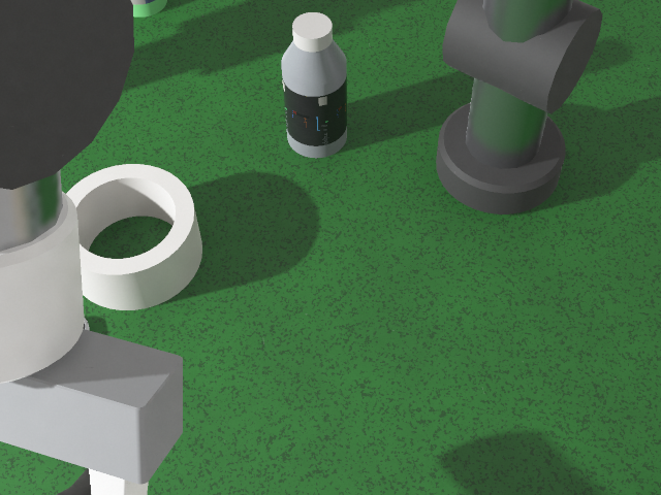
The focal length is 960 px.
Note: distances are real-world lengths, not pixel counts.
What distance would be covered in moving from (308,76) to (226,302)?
18.4cm

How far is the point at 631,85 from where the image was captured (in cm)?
85.1

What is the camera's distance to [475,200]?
75.9cm

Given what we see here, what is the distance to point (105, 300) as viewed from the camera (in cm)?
71.5

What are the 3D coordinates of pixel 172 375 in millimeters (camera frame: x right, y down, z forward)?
(-59, 48, 360)

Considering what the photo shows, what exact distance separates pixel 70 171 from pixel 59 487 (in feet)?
0.912

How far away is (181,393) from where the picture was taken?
0.373 meters

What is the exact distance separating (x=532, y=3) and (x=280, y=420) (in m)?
0.328

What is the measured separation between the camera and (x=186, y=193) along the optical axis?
72.6 cm

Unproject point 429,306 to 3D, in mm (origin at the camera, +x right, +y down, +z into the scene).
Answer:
(74, 45, 719)

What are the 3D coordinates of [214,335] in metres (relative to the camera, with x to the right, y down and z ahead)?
(-0.086, 0.065, 0.708)

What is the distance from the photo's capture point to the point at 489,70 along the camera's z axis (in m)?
0.666

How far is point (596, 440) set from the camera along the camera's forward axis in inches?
25.72

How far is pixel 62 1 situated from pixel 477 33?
0.420 m

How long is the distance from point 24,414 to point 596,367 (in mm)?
448

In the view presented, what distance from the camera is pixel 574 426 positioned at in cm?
66.0

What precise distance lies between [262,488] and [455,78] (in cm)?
41.5

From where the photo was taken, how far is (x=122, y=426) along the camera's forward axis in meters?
0.347
